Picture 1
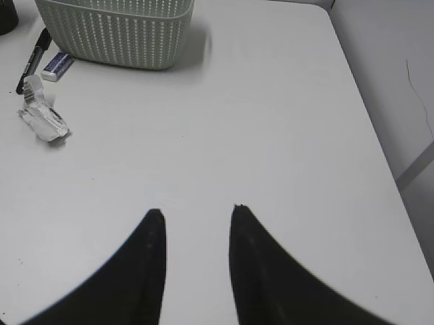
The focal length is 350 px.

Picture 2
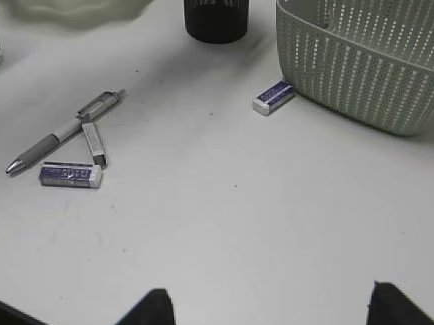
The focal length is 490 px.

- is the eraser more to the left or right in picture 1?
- Left.
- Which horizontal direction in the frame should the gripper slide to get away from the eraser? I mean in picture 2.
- Left.
